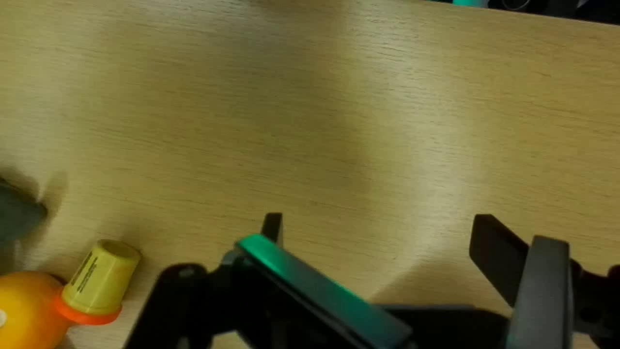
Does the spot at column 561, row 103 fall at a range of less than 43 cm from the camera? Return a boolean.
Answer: True
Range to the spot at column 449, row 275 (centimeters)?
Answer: 30.8 cm
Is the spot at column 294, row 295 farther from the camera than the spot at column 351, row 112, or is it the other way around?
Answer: The spot at column 351, row 112
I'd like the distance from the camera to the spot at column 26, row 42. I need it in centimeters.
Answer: 31.0 cm
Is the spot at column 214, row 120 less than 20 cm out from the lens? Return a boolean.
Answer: False
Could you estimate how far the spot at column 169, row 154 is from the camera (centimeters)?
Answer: 31.3 cm
